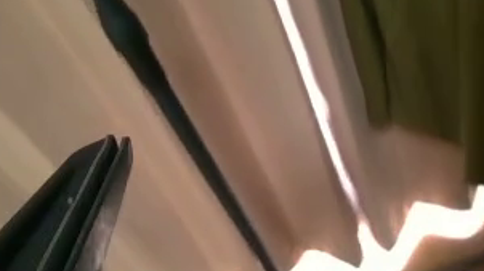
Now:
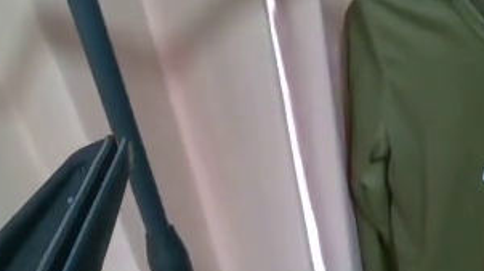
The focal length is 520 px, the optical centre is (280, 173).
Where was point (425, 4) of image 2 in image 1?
out of view
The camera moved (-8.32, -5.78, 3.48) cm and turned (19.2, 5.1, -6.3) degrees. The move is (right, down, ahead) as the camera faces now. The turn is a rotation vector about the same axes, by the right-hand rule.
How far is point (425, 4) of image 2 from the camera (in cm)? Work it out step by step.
Same point in image 1: out of view, so can't triangulate
Estimated depth ≈ 37.3 cm
